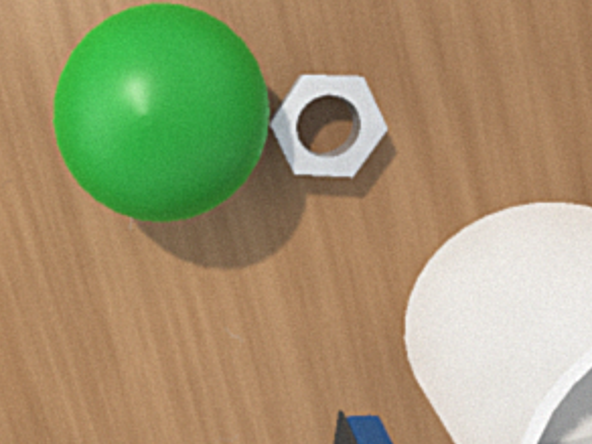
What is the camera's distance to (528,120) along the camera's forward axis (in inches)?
9.98

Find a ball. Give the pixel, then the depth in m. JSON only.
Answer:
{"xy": [161, 112], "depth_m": 0.177}

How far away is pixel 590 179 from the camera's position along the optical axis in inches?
10.19

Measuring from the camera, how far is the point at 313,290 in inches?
10.20

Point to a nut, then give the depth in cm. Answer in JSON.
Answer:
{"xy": [355, 140], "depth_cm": 23.3}

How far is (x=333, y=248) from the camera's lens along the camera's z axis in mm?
257

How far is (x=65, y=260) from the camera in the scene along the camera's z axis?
24.9cm

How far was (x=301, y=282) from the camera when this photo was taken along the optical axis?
258mm

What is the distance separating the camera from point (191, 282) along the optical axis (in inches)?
10.04

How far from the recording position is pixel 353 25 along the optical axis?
24.2 centimetres
